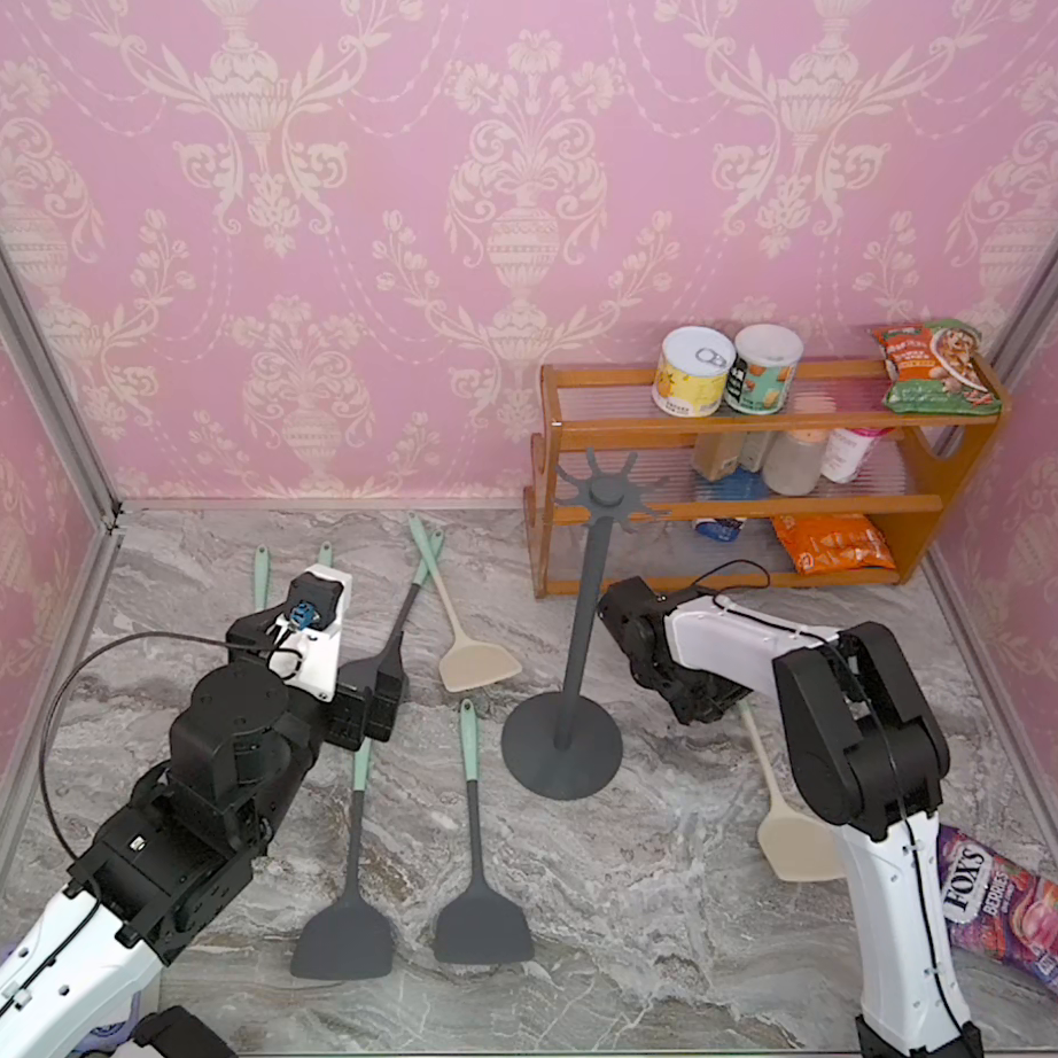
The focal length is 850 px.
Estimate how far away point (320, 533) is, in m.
1.20
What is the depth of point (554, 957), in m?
0.84
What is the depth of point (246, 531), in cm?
119.8
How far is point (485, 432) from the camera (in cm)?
115.9
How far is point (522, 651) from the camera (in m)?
1.07
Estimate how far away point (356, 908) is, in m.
0.87
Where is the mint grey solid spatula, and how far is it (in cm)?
(487, 925), 83.5 cm
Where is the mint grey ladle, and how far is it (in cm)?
(349, 938), 85.5 cm
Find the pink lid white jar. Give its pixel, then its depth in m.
(794, 461), 1.010 m
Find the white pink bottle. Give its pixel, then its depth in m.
(848, 446), 0.985 m
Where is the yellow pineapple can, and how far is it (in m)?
(690, 381), 0.877 m
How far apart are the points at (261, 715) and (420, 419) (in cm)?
71.3
